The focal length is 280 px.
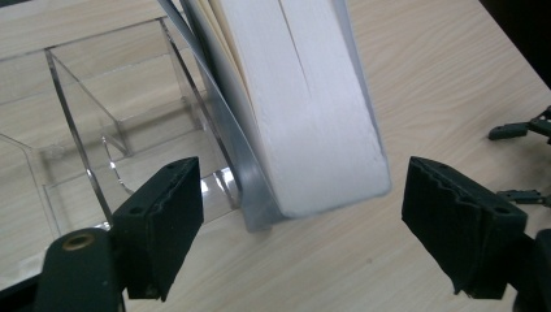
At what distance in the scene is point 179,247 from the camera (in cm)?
7.9

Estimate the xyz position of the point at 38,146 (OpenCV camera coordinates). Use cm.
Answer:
(-23.9, -0.9, 28.2)

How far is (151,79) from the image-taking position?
32.3cm

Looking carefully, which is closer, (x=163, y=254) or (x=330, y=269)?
(x=163, y=254)

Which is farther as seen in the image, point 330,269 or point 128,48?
point 330,269

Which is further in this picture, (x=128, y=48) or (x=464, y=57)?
(x=464, y=57)

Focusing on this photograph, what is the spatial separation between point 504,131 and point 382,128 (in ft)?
0.52

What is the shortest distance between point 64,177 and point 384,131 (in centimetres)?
36.0

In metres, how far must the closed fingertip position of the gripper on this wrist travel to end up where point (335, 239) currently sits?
0.22

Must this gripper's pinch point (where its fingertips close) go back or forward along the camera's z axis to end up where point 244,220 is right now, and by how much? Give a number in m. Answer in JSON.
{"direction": "forward", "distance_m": 0.166}

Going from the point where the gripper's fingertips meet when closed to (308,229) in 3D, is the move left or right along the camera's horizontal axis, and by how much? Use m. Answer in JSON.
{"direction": "right", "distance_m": 0.026}

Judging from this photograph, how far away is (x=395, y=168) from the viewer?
13.52 inches

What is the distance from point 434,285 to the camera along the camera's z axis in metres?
0.31

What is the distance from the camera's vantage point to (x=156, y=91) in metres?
0.32

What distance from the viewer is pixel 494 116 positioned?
1.292 feet

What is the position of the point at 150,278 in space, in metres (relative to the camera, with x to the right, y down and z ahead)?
(-0.029, 0.029, 0.066)

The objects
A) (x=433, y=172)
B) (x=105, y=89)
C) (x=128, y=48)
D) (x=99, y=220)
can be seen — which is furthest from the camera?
(x=105, y=89)

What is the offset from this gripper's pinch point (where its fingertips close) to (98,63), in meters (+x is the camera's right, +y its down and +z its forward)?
(-0.148, -0.079, 0.105)

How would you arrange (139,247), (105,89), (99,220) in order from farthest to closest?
(105,89) → (99,220) → (139,247)

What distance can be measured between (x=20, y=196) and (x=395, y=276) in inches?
15.27

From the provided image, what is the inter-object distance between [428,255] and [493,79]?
286 millimetres

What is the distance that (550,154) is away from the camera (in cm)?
39.1

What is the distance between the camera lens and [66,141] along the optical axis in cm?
28.9

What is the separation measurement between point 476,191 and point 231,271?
25.1 centimetres

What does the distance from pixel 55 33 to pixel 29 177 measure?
168 millimetres

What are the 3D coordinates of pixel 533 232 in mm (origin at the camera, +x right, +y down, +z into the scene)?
(323, 96, 349)

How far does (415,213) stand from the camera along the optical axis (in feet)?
0.30
